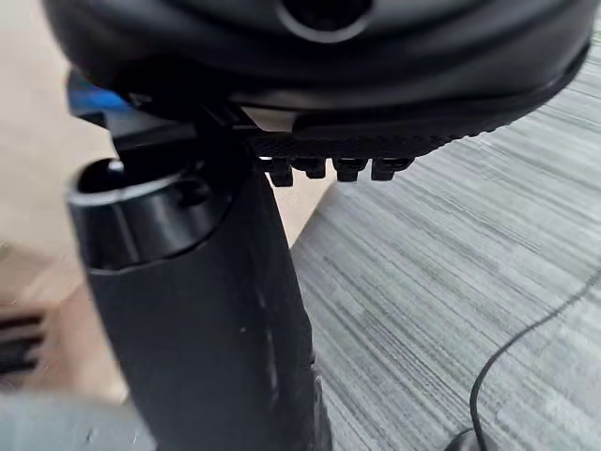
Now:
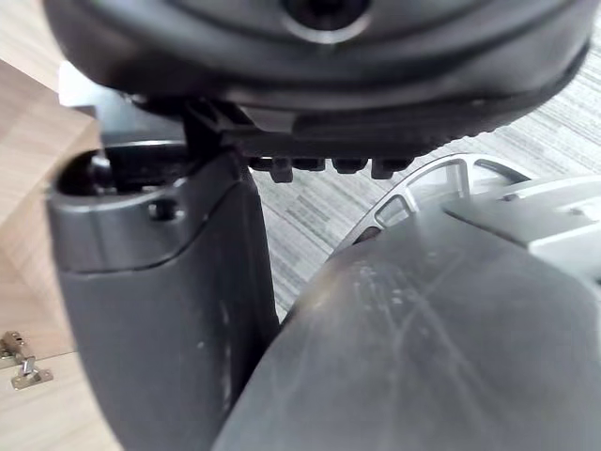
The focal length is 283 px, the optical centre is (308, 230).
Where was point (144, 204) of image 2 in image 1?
moved
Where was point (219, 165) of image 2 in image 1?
on the gripper
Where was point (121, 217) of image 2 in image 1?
moved
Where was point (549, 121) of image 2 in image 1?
[514, 244]
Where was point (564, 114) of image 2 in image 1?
[532, 236]
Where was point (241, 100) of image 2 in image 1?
on the gripper
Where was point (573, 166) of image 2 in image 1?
[543, 292]
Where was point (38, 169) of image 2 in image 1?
hidden
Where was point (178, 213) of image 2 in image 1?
moved
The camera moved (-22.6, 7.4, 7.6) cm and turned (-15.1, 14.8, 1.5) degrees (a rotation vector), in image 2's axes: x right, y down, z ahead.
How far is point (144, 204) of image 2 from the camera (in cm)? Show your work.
Match in image 1: it moved, so can't triangulate
Depth by eye ≈ 4.4 cm
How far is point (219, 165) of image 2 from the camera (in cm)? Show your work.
Match in image 1: it moves with the camera, so can't triangulate
Depth by eye ≈ 5.6 cm
